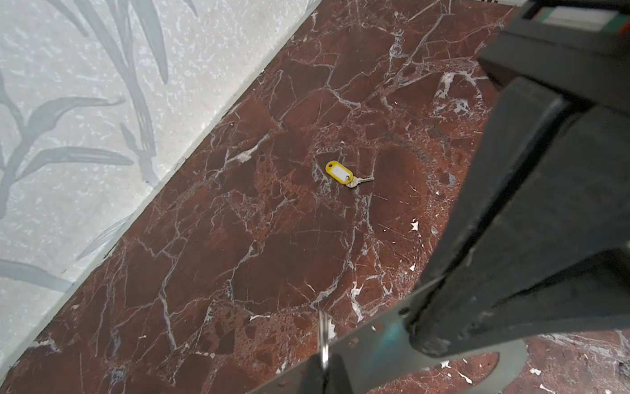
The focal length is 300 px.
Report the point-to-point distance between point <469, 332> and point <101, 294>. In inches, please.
21 inches
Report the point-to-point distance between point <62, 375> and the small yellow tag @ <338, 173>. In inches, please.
18 inches
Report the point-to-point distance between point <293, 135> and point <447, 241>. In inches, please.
17 inches
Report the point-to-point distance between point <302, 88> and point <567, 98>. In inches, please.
20 inches
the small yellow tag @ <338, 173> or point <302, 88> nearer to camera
The small yellow tag @ <338, 173>
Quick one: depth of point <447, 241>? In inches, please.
4 inches
